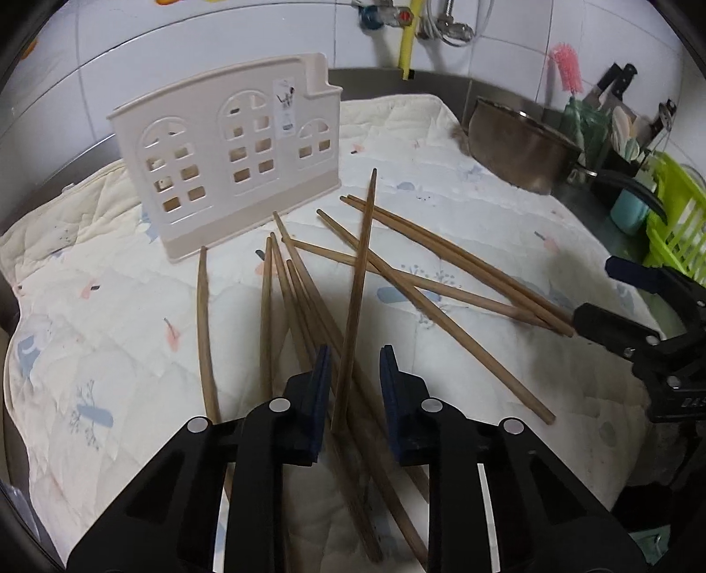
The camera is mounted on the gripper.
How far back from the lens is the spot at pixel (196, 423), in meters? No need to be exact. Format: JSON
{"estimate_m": 0.06}
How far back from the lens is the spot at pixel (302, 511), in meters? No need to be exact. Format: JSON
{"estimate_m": 0.10}
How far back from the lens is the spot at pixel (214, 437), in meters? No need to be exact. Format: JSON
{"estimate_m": 0.06}
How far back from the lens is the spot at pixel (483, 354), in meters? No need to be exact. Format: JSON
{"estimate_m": 0.16}
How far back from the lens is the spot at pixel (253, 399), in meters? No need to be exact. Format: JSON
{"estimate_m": 0.14}
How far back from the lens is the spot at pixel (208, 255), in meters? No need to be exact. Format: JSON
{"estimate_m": 0.21}
